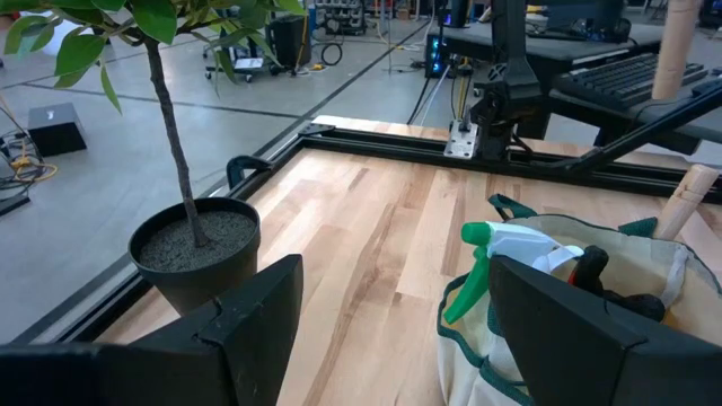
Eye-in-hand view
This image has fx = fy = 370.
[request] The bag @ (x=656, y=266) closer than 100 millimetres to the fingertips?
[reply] no
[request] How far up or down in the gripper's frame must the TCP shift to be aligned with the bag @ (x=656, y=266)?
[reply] down: 83 millimetres
